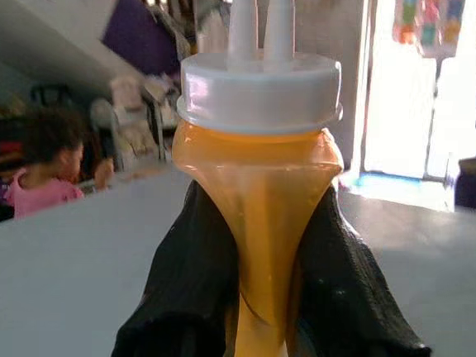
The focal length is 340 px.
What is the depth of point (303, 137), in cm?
6.4
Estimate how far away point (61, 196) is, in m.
0.91
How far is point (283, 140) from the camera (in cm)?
6.3
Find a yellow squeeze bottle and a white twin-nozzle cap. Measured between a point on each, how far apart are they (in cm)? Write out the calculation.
Yellow squeeze bottle: pixel (252, 140), depth ≈ 6.3 cm
White twin-nozzle cap: pixel (245, 90), depth ≈ 5.9 cm
Gap in the image plane ≈ 0.9 cm
Depth gap = 6.3 - 5.9 = 0.4 cm
Straight-line distance = sqrt(gap in the image plane^2 + depth gap^2) = sqrt(0.9^2 + 0.4^2) = 1.0 cm
